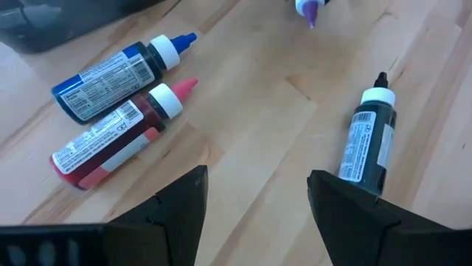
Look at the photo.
- Lateral shift needed to align the end effector with the black bottle @ (369, 137)?
- From here, 96 mm right.
- Say the depth of the black bottle @ (369, 137).
- Somewhere near 194 mm.
